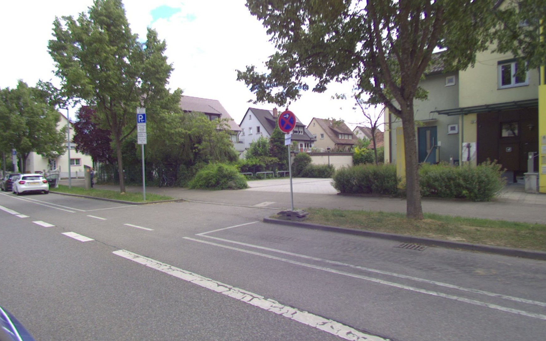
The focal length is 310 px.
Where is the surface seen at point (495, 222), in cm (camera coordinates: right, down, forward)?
(483, 109, 704)

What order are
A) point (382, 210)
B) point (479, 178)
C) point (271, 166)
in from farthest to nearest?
point (271, 166) → point (479, 178) → point (382, 210)

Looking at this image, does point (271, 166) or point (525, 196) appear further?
point (271, 166)

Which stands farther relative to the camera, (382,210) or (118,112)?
(118,112)

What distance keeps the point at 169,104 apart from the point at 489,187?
50.6 ft

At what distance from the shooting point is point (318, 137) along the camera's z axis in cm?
6703

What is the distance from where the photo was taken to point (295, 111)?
859 cm

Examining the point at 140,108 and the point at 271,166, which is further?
the point at 271,166

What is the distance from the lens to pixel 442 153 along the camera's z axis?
1868 cm

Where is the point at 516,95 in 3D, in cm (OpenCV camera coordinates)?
(1154, -347, 1536)

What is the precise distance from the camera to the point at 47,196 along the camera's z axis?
19629 millimetres

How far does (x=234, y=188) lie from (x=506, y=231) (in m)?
12.5

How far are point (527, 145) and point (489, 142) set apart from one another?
1483mm

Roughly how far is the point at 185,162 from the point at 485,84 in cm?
1840

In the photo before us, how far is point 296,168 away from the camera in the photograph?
91.9 ft

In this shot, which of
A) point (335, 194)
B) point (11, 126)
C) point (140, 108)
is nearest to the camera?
point (335, 194)

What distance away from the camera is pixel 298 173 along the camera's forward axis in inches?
1115

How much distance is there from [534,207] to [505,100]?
9308mm

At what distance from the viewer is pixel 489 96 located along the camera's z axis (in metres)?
16.1

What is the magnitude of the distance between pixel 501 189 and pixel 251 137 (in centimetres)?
4624

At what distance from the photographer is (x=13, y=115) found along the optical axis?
105ft

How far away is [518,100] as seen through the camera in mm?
13556

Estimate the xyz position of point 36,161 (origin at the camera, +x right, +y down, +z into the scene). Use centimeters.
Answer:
(-3868, -139, 4962)
